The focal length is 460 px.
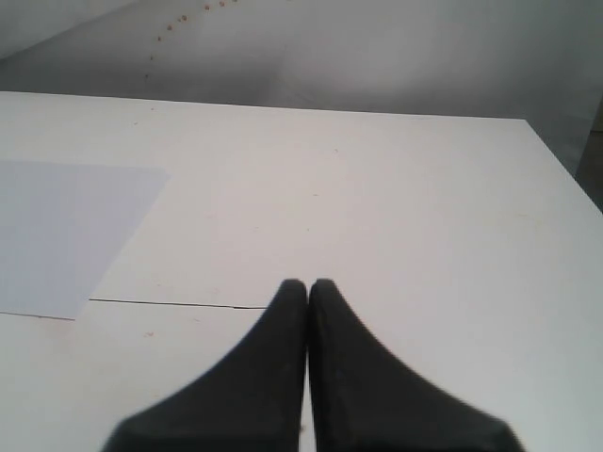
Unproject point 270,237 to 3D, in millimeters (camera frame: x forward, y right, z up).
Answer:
(421, -27, -28)

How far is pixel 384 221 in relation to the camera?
0.447m

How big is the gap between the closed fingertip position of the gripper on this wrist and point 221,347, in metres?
0.216

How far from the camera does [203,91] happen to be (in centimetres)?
73.4

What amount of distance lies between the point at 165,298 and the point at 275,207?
14.8cm

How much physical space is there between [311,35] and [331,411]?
0.664 meters

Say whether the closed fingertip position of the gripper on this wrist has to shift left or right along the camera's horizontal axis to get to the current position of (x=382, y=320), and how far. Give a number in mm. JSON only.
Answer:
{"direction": "right", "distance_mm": 59}

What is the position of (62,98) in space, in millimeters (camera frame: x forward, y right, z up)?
(667, -338, 155)

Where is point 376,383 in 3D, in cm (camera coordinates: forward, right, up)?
(6.9, 1.1, -2.6)

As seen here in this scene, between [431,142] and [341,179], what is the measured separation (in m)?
0.156

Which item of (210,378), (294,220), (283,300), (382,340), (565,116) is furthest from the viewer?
(565,116)

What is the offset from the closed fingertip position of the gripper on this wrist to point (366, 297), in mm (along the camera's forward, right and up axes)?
(243, 50, -37)

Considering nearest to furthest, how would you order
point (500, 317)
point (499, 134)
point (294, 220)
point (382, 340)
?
point (382, 340) < point (500, 317) < point (294, 220) < point (499, 134)

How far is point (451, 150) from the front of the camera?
576 millimetres

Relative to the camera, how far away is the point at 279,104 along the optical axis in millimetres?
734

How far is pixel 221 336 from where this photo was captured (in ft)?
1.073

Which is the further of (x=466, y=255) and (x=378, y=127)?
(x=378, y=127)

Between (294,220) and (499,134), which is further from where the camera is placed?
(499,134)

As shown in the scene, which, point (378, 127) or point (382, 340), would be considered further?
point (378, 127)

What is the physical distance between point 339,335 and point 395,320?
0.893 ft

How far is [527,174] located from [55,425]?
50.4 cm

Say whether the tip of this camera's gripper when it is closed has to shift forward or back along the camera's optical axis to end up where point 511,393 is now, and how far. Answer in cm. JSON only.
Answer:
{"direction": "forward", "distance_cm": 17.8}

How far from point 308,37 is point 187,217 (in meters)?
0.360

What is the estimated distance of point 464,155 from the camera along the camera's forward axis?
0.563m

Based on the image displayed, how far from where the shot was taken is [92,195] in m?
0.466

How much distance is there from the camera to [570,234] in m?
0.439

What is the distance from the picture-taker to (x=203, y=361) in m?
0.310
